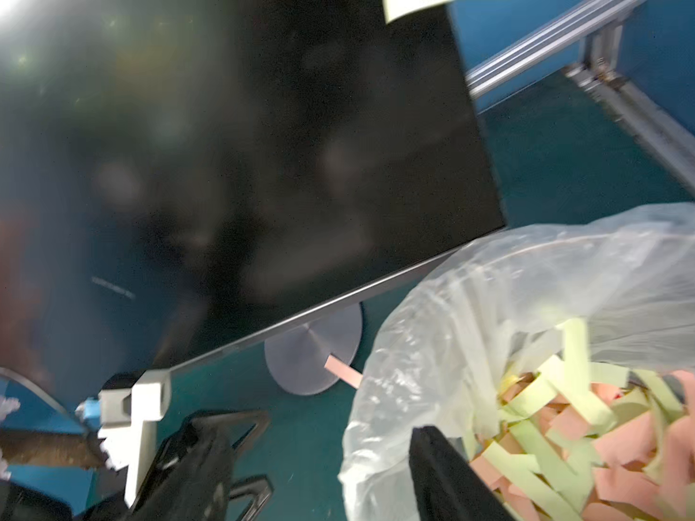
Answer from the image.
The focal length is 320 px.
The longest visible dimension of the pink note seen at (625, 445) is 44 mm.
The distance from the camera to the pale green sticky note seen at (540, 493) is 257 mm.
